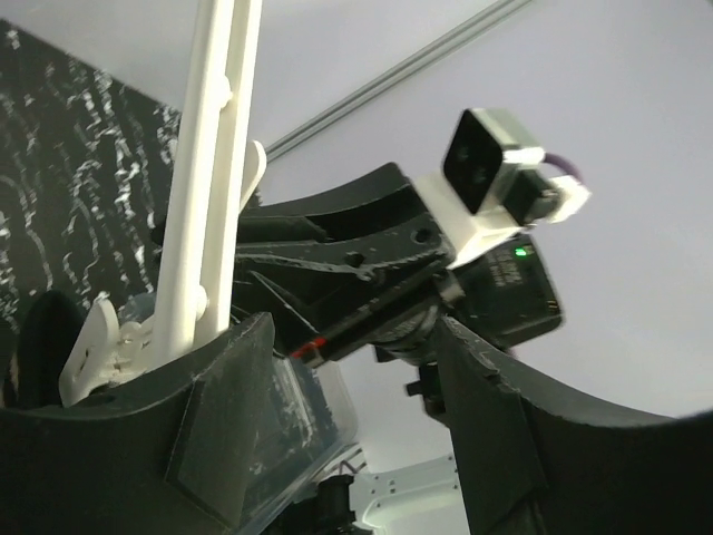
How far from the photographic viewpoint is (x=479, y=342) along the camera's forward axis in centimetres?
11.1

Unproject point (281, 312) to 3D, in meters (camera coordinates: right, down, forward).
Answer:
(-0.037, 0.020, 0.208)

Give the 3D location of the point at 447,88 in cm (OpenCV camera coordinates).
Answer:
(19.6, -40.2, 95.1)

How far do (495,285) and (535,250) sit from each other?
32 mm

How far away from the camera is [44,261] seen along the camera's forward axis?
19.91 inches

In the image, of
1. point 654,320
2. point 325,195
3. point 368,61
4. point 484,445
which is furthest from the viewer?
point 368,61

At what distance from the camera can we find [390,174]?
0.224m

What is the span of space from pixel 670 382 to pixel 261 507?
28.45 inches

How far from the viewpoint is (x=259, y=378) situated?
0.135 m

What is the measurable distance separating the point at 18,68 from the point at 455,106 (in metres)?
0.766

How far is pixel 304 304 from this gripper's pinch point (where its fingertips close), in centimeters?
6.7

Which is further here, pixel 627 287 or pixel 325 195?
pixel 627 287

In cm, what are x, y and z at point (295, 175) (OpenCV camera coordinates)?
(-15.6, -24.0, 108.7)

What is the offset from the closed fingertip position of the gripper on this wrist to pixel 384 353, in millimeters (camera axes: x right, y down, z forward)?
(19, 35, 137)

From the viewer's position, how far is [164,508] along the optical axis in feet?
0.246

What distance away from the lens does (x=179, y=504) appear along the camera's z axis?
0.079m

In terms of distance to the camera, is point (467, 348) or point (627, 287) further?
point (627, 287)

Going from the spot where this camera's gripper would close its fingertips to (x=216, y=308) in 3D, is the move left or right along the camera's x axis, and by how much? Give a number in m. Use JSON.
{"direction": "left", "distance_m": 0.039}

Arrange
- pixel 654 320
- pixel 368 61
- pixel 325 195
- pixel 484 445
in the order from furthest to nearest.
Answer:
pixel 368 61 → pixel 654 320 → pixel 325 195 → pixel 484 445

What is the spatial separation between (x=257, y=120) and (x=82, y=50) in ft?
1.236

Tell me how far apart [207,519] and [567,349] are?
85.9 centimetres

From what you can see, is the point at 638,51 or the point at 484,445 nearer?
the point at 484,445

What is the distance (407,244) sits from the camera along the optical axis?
0.648 feet

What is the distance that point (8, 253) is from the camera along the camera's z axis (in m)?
0.474

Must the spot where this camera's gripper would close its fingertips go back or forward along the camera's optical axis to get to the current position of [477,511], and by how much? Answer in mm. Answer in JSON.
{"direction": "back", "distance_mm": 51}

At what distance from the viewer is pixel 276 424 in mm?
744

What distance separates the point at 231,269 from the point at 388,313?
10.4 centimetres
